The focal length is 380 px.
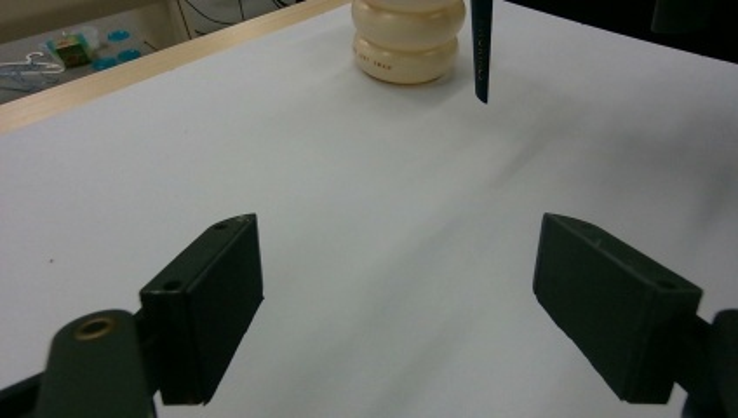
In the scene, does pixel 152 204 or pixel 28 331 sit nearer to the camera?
pixel 28 331

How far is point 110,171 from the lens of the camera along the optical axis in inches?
10.85

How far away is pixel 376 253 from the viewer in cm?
22.9

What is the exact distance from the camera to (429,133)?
310mm

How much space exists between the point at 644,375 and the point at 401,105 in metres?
0.295

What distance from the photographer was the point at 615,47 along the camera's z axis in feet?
1.361

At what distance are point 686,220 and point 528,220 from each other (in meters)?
0.108

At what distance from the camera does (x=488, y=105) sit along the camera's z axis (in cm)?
33.9

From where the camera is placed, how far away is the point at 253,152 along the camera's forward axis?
11.47 inches

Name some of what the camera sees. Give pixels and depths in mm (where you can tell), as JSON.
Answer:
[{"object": "holder", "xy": [408, 39], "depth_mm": 318}, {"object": "held brush", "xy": [481, 53]}]

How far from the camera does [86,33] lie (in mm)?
1801

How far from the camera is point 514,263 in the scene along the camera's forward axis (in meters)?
0.225

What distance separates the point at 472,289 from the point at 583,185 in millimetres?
129

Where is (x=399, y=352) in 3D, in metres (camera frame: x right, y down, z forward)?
(0.015, 0.072, 0.189)

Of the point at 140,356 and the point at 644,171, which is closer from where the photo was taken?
the point at 140,356

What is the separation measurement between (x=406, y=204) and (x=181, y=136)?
0.191 m

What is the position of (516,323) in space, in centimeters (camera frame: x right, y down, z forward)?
(7.8, 6.1, 20.0)

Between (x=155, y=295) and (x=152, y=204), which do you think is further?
(x=152, y=204)
